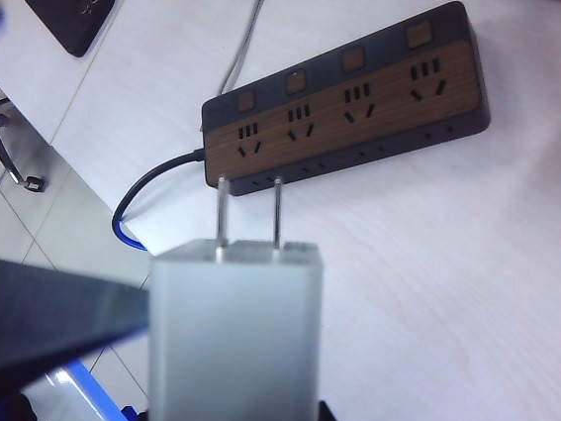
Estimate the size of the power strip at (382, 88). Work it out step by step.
Actual span ≈ 19.5 cm
Opposite edges: (204, 136), (480, 63)
Span in the image = √((480 - 204)² + (136 - 63)²) = 285 px
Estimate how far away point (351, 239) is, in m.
0.308
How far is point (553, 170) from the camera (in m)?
0.251
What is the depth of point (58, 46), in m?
0.526
